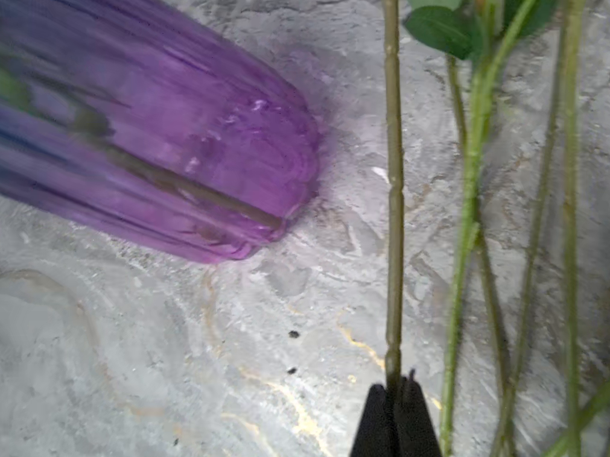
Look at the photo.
sensor-to-pixel (557, 430) distance:
169 millimetres
distance pixel (277, 258) to pixel (584, 85):
188 millimetres
pixel (577, 49) range from camera:
177 millimetres
